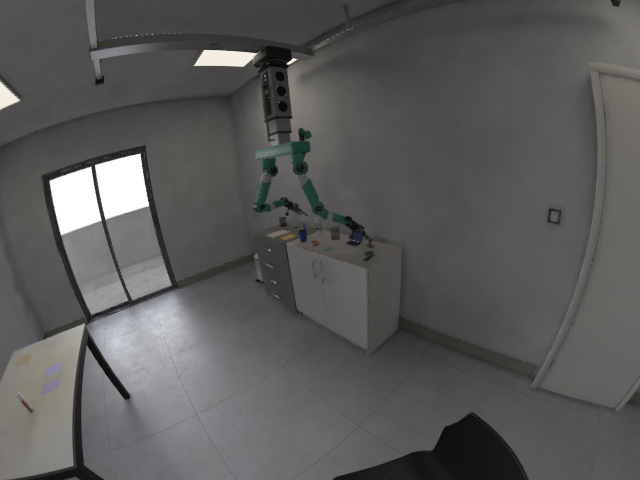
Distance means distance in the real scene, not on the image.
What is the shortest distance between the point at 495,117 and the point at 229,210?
3496mm

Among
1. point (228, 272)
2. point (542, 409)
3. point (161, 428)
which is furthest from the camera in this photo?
point (228, 272)

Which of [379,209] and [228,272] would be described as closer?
[379,209]

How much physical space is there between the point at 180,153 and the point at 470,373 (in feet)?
13.21

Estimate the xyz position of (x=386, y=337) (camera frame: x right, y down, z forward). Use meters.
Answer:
(0.572, 0.839, 1.982)

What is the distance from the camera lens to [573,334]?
2.853 feet

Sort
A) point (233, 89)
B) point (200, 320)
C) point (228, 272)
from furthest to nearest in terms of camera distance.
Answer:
1. point (228, 272)
2. point (233, 89)
3. point (200, 320)

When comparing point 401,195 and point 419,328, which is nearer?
point 401,195

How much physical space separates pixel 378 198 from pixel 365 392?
144.9cm

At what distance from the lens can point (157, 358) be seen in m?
1.85

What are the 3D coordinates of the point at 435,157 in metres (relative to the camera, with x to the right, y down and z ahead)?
(0.752, -0.537, 1.443)

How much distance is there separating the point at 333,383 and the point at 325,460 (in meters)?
0.62

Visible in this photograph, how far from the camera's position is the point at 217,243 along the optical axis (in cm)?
356.0

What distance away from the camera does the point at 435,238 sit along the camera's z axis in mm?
1621

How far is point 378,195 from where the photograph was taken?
188.6cm

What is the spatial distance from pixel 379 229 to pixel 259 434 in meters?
1.75

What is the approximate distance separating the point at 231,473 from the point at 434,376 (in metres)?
1.51

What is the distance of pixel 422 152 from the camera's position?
1.50 meters

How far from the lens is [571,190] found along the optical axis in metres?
0.84

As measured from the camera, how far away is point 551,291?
1040mm

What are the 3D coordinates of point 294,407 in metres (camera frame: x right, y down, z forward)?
(-0.173, 1.135, 1.421)

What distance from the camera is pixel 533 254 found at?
1.11 metres

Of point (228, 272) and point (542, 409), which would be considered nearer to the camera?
point (542, 409)
